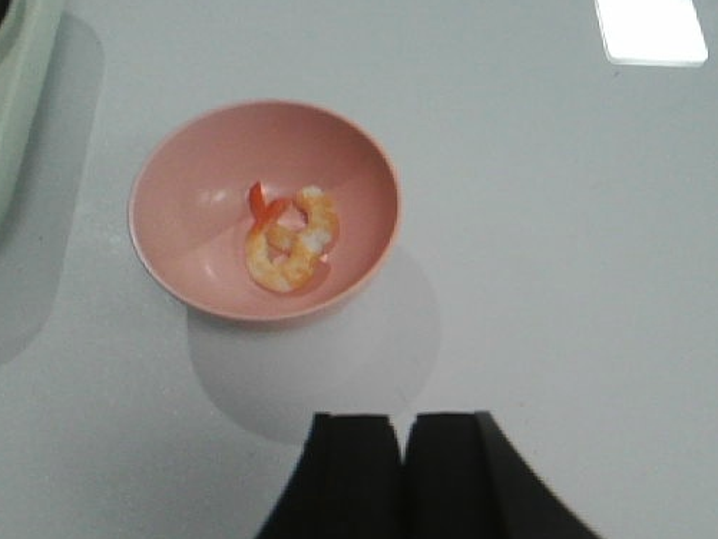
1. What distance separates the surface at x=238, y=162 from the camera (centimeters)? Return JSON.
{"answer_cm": 40.0}
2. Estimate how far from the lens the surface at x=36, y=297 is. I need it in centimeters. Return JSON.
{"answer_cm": 39.3}
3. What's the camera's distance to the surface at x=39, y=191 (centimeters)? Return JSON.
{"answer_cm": 42.5}
